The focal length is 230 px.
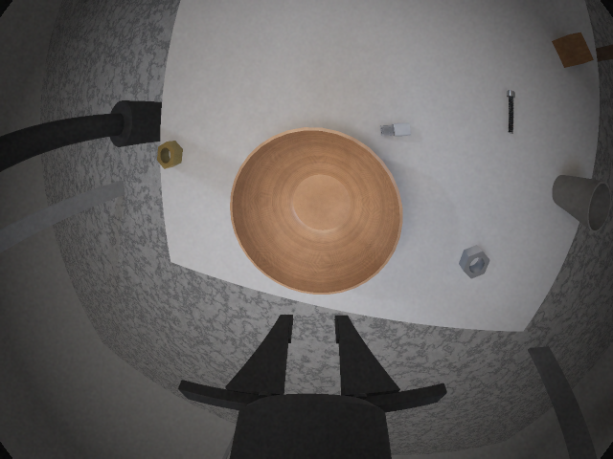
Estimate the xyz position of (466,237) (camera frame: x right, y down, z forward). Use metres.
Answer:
(0.220, 0.011, 0.265)

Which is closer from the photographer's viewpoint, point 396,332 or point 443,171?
point 443,171

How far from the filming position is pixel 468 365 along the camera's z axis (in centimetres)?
132.9

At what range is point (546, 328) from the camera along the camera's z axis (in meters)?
1.050

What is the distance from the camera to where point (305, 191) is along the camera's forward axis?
0.953ft

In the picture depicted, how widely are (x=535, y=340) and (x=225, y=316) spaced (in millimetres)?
2645

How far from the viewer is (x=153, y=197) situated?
4.482 ft

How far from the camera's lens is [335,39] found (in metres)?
0.213

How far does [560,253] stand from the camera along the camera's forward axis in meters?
0.225

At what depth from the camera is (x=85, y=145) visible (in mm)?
1384

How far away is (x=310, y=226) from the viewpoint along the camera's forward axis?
30.6 centimetres

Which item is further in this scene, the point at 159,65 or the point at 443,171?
the point at 159,65

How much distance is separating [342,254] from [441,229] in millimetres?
137

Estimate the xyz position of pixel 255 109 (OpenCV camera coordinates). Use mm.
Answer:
(-66, -155, 267)

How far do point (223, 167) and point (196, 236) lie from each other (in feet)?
0.440

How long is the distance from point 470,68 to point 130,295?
290.7cm

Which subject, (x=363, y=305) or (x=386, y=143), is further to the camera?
(x=363, y=305)
